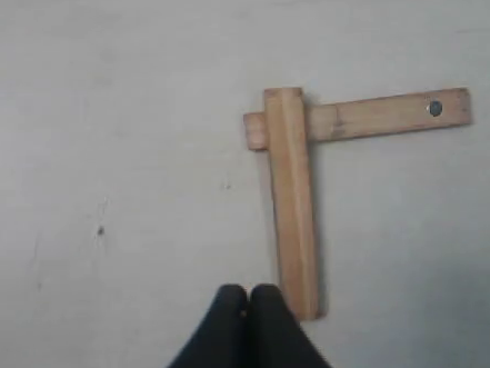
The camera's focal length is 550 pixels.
How broad is the light-brown wooden stick @ (285, 117)?
0.7 inches

What depth would a depth sensor at the camera report for the light-brown wooden stick @ (285, 117)?
9.9 inches

Figure out the length of the light-brown wooden stick @ (285, 117).
4.2 inches

